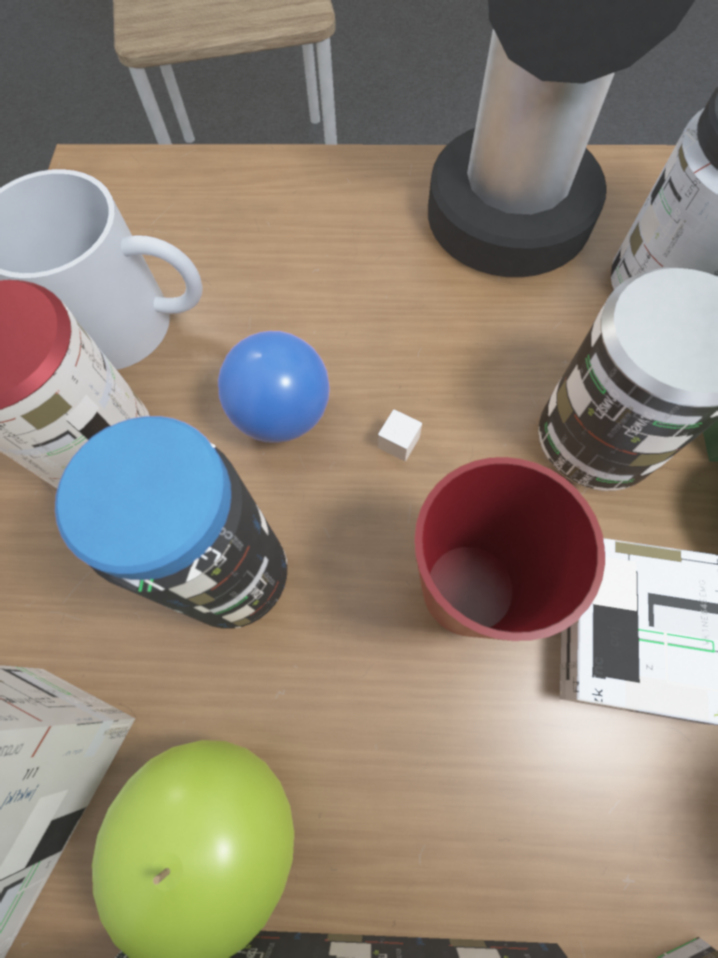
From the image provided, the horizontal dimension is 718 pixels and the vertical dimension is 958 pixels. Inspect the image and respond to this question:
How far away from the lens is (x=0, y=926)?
236 millimetres

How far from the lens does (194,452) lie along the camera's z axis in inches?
7.45

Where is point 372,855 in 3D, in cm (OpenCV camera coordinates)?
(0.7, 18.1, 26.3)

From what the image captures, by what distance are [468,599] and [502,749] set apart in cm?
7.6

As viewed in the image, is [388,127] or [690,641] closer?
[690,641]

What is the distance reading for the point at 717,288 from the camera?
0.247 meters

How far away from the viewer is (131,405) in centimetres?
31.5

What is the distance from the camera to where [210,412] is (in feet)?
1.167

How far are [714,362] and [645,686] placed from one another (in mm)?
152

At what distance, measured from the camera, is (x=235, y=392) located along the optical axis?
29.7 centimetres

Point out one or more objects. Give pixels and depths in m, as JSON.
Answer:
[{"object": "jar", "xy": [171, 522], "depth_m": 0.180}, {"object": "ball", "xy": [273, 386], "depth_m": 0.291}]

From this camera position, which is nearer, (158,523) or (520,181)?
(158,523)

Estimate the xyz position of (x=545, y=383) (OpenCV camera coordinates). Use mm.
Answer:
(122, -63, 357)

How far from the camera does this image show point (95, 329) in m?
0.332

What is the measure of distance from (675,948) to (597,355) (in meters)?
0.270

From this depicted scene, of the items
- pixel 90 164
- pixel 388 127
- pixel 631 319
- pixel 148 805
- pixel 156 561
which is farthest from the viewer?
pixel 388 127

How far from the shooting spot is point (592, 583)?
21.1 centimetres

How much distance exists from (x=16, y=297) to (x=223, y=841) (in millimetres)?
252
